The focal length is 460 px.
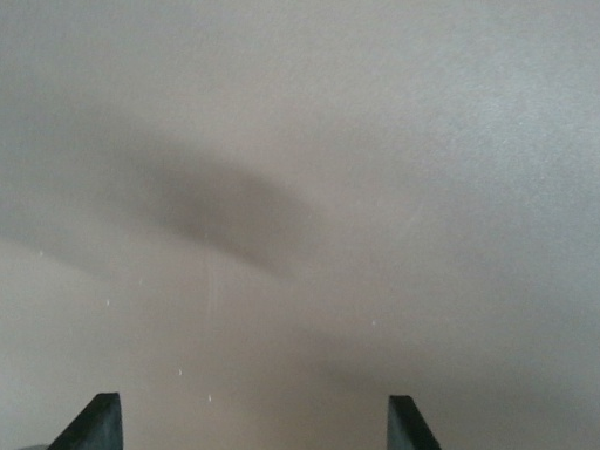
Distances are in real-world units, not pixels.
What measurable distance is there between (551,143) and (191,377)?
0.228 m

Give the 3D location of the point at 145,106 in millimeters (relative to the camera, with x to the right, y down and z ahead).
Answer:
(-70, -54, 206)

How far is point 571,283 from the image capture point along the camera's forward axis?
24.5 cm

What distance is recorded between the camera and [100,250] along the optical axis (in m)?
0.233

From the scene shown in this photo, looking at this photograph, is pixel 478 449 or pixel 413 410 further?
pixel 478 449

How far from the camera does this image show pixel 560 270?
24.1cm

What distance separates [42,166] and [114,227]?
0.143 feet

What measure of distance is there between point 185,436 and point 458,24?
0.906ft

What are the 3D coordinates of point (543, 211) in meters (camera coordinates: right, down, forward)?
(0.120, -0.006, 0.229)

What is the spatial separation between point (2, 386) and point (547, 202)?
326 mm

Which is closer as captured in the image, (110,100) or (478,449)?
(110,100)

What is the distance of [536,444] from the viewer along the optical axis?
291 millimetres

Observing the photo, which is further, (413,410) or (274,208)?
(274,208)

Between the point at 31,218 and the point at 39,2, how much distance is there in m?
0.100

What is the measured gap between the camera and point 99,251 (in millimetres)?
233

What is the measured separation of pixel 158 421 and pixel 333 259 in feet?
0.514

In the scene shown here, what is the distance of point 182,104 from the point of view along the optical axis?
206 mm

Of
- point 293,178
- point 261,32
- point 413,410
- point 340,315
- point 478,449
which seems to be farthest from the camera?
point 478,449

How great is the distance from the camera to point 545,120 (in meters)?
0.211

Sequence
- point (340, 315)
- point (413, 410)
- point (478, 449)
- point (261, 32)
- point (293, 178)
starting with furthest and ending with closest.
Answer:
1. point (478, 449)
2. point (340, 315)
3. point (293, 178)
4. point (261, 32)
5. point (413, 410)

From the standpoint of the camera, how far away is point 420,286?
0.244 m

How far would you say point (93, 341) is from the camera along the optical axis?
25.4cm

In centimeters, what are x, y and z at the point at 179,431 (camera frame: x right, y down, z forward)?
(-7.7, 13.3, 28.2)
